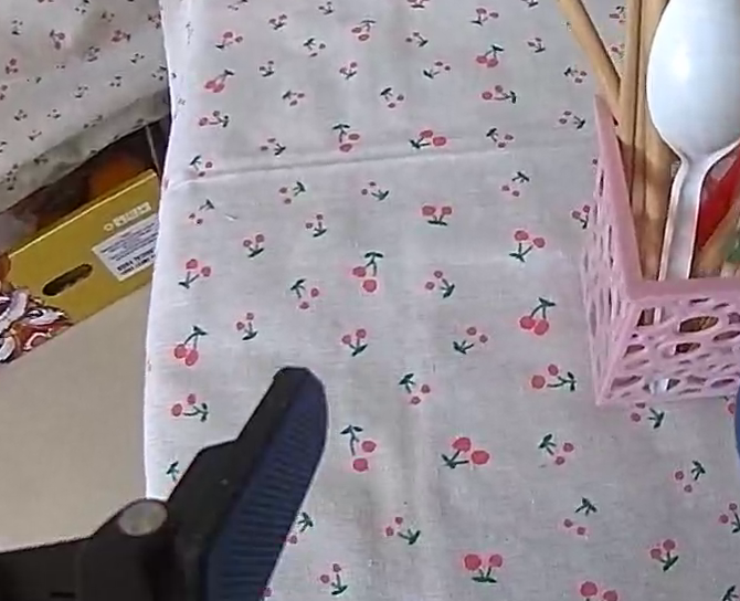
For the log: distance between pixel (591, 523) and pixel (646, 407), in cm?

5.3 cm

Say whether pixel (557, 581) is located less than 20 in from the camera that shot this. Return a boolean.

True

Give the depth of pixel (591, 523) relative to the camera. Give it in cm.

23.5 cm

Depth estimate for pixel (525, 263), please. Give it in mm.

288 mm

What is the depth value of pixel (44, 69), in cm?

50.8 cm

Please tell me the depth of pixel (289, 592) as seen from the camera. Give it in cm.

24.0 cm

